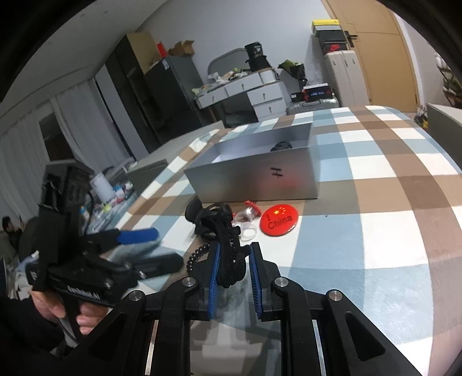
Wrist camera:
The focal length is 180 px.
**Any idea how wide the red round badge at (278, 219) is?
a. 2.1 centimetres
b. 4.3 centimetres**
b.

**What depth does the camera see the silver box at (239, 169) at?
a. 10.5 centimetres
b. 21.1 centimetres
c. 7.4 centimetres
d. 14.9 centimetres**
b.

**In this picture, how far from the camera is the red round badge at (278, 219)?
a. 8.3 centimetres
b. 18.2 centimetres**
b.

